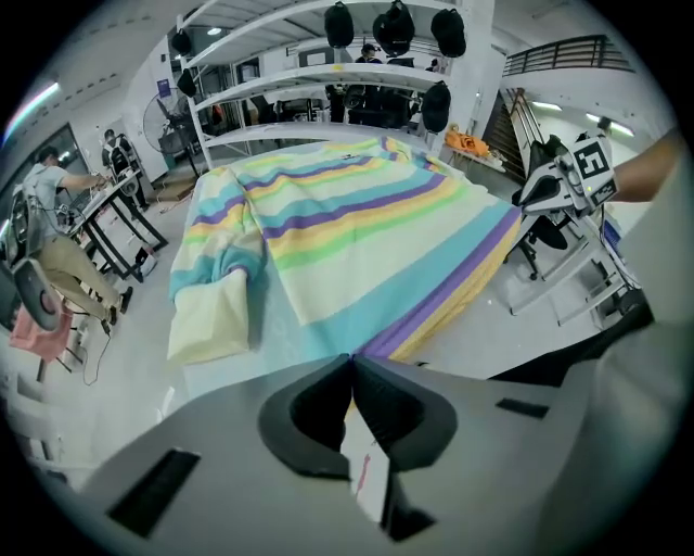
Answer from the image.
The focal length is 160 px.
Input: what depth is the spot at pixel <461, 142> at
Output: 0.68m.
Input: I'd like the distance from the camera to the pale yellow cuff @ <211, 320>.
Output: It's about 0.11m away.
Input: camera to the tabletop @ <272, 326> distance pls
Output: Close to 0.12m.
